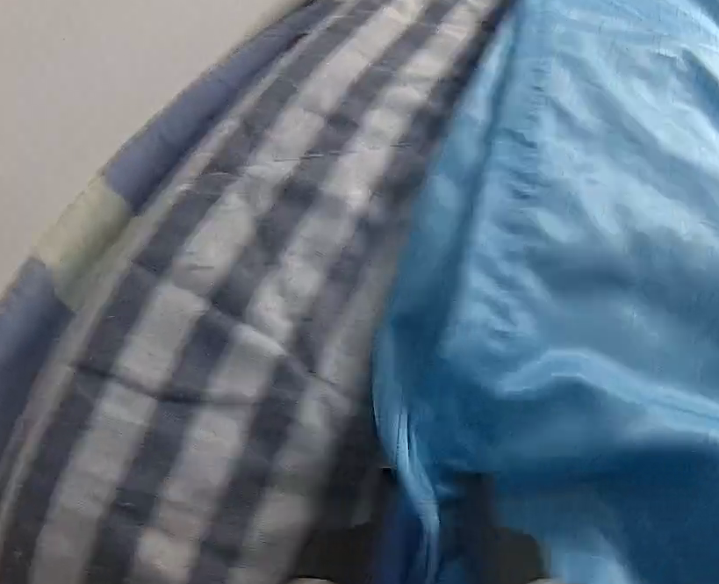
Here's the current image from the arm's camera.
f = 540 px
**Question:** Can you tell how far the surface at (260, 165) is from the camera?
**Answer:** 15.7 centimeters

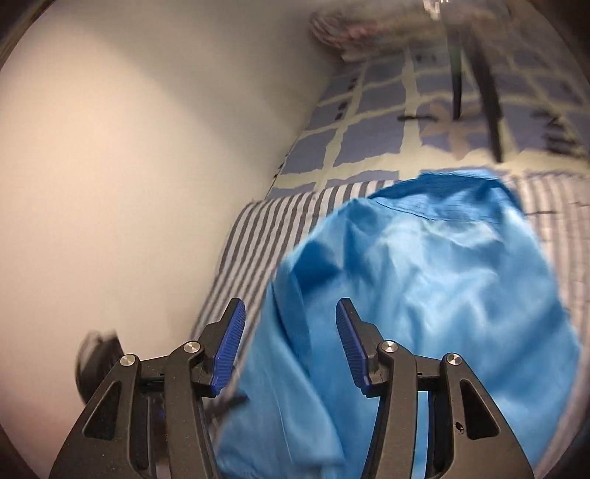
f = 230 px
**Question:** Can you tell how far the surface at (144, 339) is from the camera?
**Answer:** 35.5 centimeters

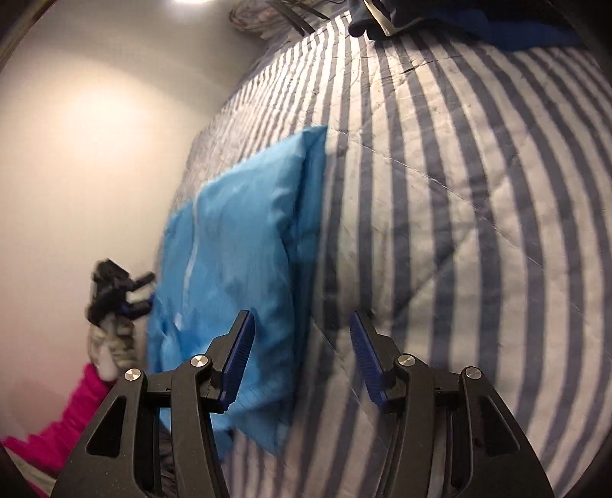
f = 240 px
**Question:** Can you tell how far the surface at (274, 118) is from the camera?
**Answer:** 27.9 centimeters

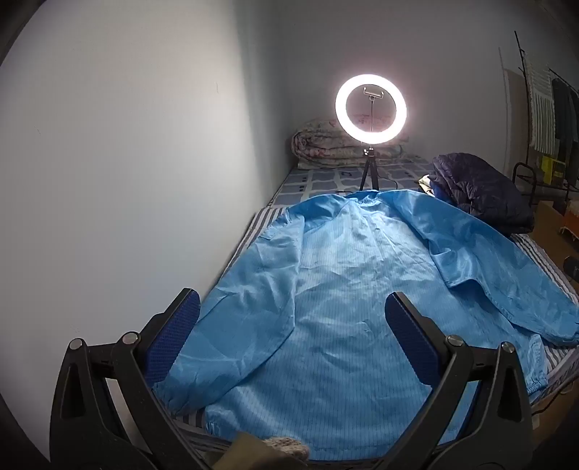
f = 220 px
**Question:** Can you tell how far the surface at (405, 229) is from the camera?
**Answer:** 58.4 centimeters

